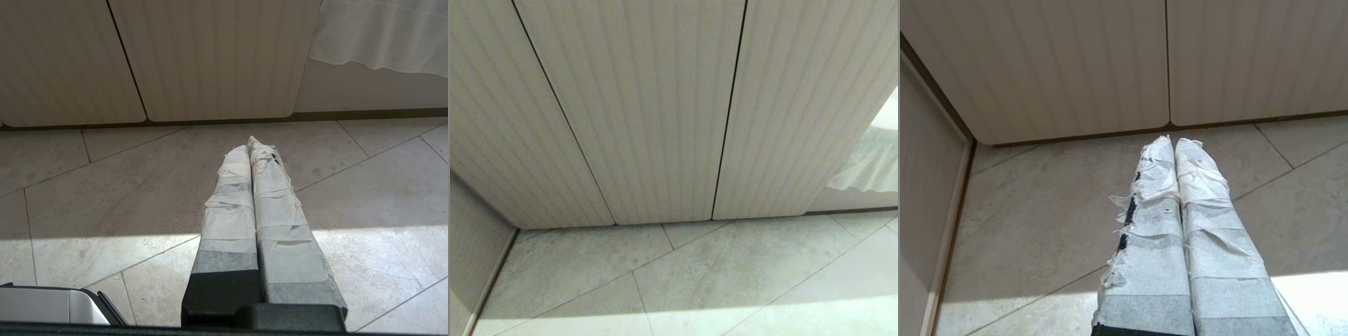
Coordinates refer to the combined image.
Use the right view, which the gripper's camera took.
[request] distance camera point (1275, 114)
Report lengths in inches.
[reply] 33.6 inches
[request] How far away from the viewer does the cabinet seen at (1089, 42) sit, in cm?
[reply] 67.5 centimetres
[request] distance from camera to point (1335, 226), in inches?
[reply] 29.7 inches
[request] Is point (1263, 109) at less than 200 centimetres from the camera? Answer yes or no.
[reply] yes
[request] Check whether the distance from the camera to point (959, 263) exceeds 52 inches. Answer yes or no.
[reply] no
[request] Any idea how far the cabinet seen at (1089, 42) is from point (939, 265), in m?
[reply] 0.498 metres
